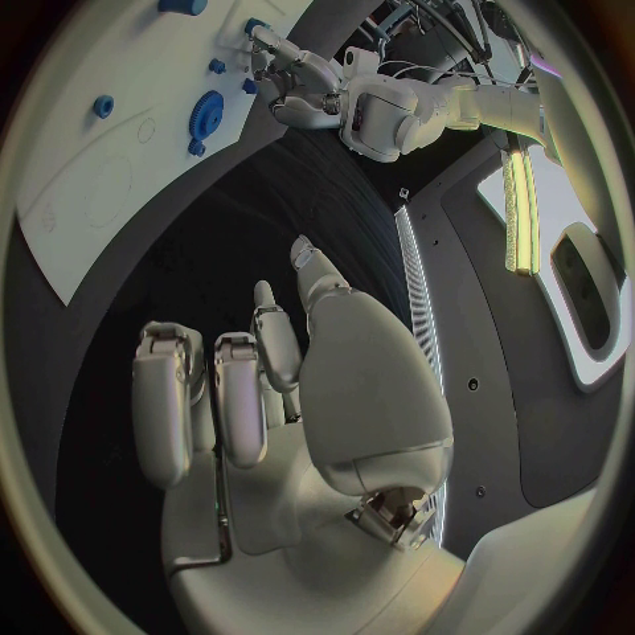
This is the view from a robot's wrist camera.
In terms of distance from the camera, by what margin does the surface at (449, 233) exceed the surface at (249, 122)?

Approximately 1.40 m

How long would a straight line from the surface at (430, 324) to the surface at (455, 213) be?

Approximately 1.34 m

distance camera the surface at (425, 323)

Approximately 1.49 m

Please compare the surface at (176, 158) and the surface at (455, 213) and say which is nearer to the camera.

The surface at (176, 158)

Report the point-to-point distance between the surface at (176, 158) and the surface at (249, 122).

Approximately 0.23 m

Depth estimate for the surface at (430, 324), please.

Approximately 1.47 m

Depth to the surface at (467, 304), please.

Approximately 1.24 m

